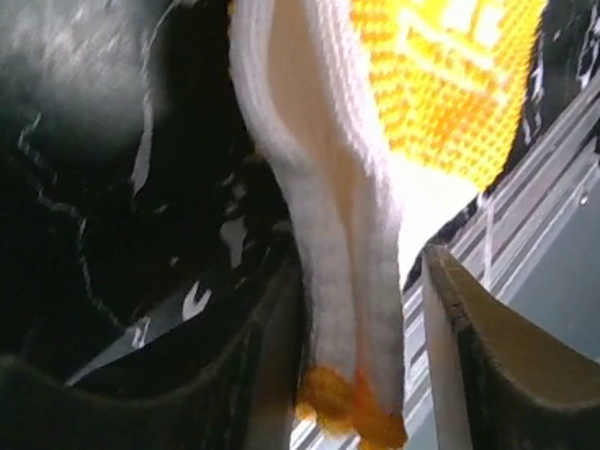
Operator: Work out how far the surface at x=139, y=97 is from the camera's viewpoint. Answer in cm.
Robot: Its depth is about 11.9 centimeters.
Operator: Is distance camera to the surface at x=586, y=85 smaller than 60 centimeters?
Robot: Yes
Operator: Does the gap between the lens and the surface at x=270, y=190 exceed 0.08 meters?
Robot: Yes
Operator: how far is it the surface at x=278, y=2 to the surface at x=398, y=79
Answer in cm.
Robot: I'd say 3.4 centimeters.
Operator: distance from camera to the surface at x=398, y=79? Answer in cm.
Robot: 13.4 centimeters or so.
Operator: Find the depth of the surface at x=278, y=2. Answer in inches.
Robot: Depth: 4.4 inches.
